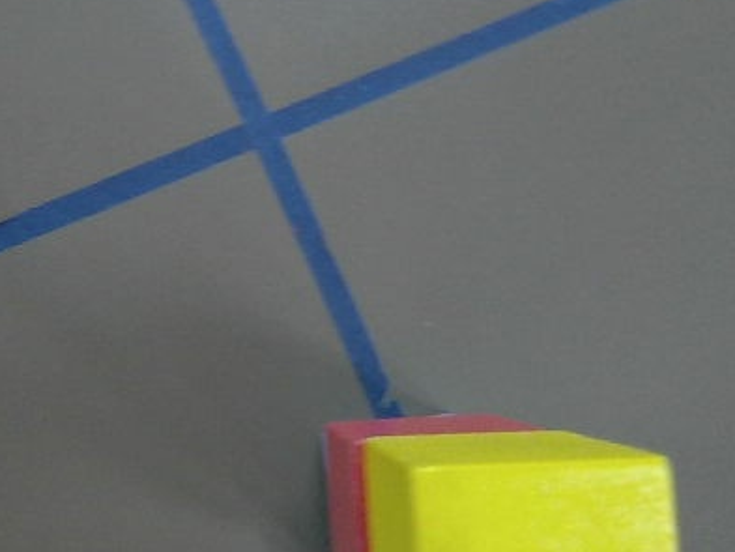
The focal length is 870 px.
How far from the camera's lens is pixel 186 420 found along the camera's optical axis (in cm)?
29.6

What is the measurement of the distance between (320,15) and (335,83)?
0.083 ft

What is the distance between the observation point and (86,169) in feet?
0.970

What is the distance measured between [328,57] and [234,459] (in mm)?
147

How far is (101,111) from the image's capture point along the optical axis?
0.298 m

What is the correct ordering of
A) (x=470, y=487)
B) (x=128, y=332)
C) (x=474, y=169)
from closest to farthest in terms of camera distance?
(x=470, y=487) < (x=128, y=332) < (x=474, y=169)

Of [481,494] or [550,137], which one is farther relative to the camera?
[550,137]

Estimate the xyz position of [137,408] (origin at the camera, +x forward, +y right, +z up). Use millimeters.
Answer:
(293, -79, -46)

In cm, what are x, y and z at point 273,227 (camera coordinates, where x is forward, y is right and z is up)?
(30.6, -3.3, 1.7)

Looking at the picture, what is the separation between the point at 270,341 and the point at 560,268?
10.9 centimetres

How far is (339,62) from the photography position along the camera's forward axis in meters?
0.315

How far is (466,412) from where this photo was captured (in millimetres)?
315

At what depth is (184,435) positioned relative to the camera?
0.296m

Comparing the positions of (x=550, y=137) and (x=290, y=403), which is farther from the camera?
(x=550, y=137)

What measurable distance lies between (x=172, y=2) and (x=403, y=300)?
135mm

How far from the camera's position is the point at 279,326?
0.999ft

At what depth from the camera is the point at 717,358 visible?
1.094ft

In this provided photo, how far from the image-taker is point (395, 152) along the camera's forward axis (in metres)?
0.316

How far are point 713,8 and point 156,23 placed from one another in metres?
0.211

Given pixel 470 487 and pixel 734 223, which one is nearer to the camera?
pixel 470 487

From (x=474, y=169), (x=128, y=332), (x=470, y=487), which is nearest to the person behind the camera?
(x=470, y=487)

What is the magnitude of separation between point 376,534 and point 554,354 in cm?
13.4

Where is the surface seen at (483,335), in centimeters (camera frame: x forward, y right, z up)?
(31.8, 4.2, -2.2)
